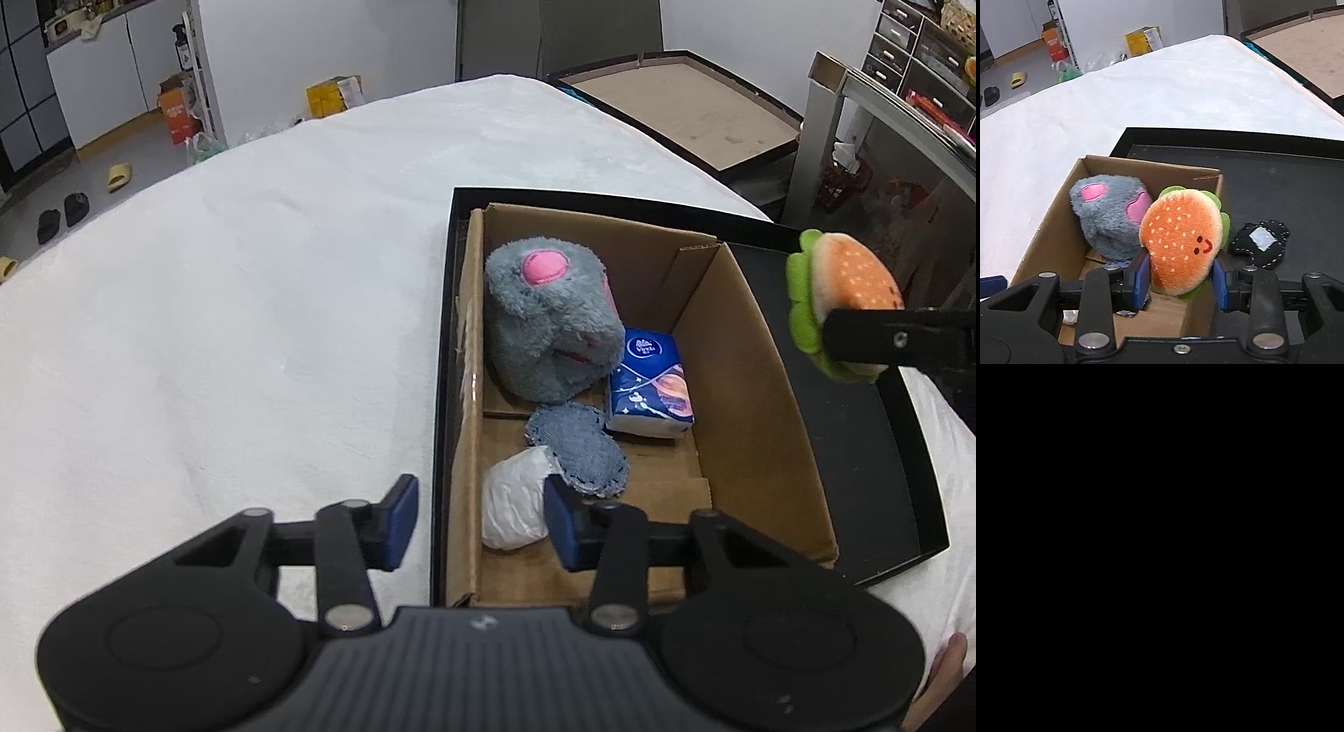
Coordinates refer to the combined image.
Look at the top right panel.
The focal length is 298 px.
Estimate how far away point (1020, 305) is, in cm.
7.5
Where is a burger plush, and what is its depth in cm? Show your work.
Pixel: (1182, 242)
Edges: (1172, 296), (1192, 189)
Size in the image = sqrt((1192 - 1172)^2 + (296 - 189)^2) = 109 px
Real size ≈ 5.2 cm
Depth = focal length * real size / size in the image = 298 * 5.2 / 109 = 14.2 cm
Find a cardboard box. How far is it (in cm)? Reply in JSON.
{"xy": [1043, 236], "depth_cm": 25.1}
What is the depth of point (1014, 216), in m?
0.409
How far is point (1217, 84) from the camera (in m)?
0.563
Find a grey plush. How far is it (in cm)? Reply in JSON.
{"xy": [1111, 220], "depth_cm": 26.7}
